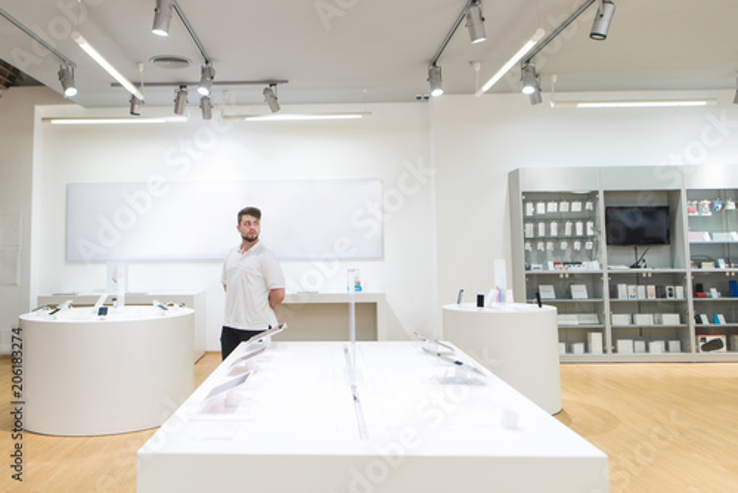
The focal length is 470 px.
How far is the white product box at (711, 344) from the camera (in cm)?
583.2
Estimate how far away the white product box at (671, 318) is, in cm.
589.1
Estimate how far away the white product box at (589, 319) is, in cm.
591.0
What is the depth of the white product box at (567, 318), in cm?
588.7
